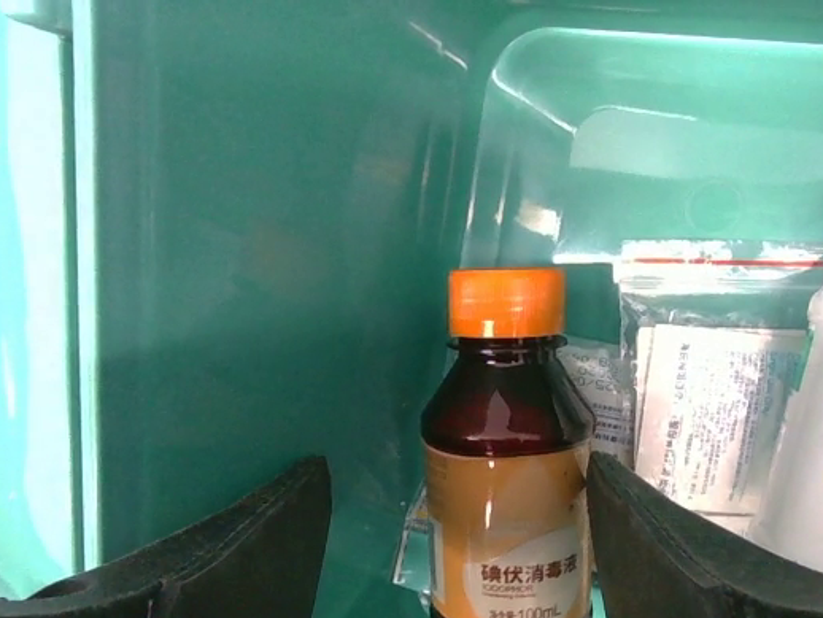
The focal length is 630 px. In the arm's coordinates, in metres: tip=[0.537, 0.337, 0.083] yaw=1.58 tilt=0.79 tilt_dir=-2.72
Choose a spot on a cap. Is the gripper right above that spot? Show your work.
Cap: pixel (504, 302)
Going straight down, the gripper lands at: (457, 467)
Gap right in the picture: about 0.010 m
Gap up in the picture: about 0.039 m
Picture right, in the arm's axes = (cos(yaw), sin(yaw)) = (cos(1.58), sin(1.58)) = (-0.009, 1.000)
Picture up, in the arm's axes = (-sin(yaw), cos(yaw)) = (-1.000, -0.009)
Move = gap right * picture right + gap up * picture up = 0.010 * (-0.009, 1.000) + 0.039 * (-1.000, -0.009) = (-0.039, 0.010) m
Target = tip + move = (0.537, 0.337) + (-0.039, 0.010) = (0.498, 0.347) m
Distance to move = sqrt((-0.039)^2 + 0.010^2) = 0.040 m
Lined up (within 0.02 m)? 0.040 >= 0.02, so no
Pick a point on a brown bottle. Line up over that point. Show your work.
Brown bottle: pixel (507, 421)
Going straight down, the gripper lands at: (457, 467)
Gap right in the picture: about 0.012 m
Gap up in the picture: about 0.012 m
Picture right, in the arm's axes = (cos(yaw), sin(yaw)) = (cos(1.58), sin(1.58)) = (-0.009, 1.000)
Picture up, in the arm's axes = (-sin(yaw), cos(yaw)) = (-1.000, -0.009)
Move = gap right * picture right + gap up * picture up = 0.012 * (-0.009, 1.000) + 0.012 * (-1.000, -0.009) = (-0.012, 0.012) m
Target = tip + move = (0.537, 0.337) + (-0.012, 0.012) = (0.525, 0.349) m
Distance to move = sqrt((-0.012)^2 + 0.012^2) = 0.017 m
Lined up already (within 0.02 m)? 0.017 < 0.02, so yes
